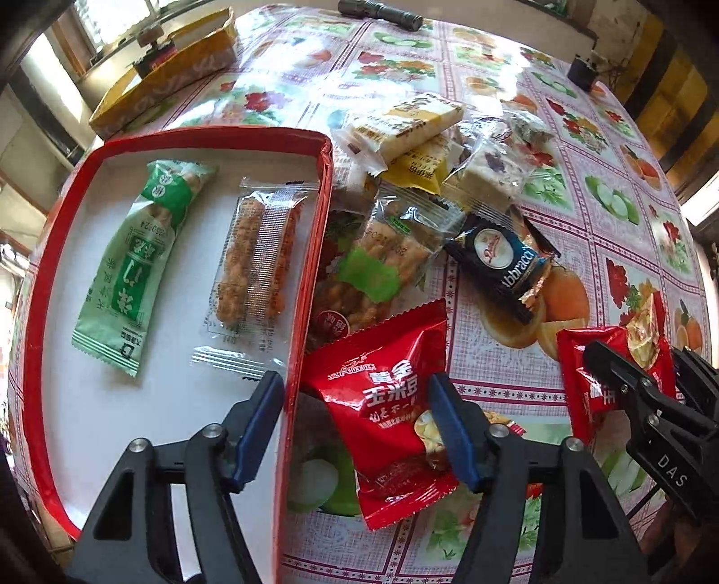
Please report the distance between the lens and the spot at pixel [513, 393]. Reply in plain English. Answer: In camera coordinates, the spot at pixel [513, 393] has a depth of 5.2 inches.
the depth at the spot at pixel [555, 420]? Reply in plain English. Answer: The camera sees the spot at pixel [555, 420] at a depth of 4.9 inches.
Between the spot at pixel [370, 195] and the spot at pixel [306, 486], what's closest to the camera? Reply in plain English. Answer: Between the spot at pixel [306, 486] and the spot at pixel [370, 195], the nearer to the camera turns out to be the spot at pixel [306, 486].
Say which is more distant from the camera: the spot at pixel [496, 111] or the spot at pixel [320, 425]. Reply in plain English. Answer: Comparing the spot at pixel [320, 425] and the spot at pixel [496, 111], the more distant object is the spot at pixel [496, 111].
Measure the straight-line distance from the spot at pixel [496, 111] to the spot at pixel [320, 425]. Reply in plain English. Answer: The estimated distance from the spot at pixel [320, 425] to the spot at pixel [496, 111] is 12.3 inches.
